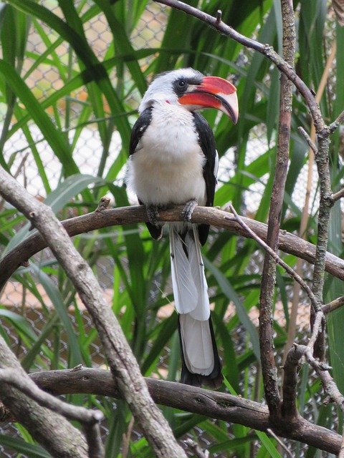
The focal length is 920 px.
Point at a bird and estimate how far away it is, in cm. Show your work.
Position in the image: (188, 184)
Edge pixels: (173, 70), (196, 386)
Apparent size = sqrt((196 - 173)**2 + (386 - 70)**2) = 317 px
Actual size ~ 39.0 cm
Distance from the camera = focal length * actual size / apparent size = 920 * 39.0 / 317 = 113.2 cm
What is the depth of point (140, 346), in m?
1.191
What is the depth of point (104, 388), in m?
0.931
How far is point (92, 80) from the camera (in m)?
1.164
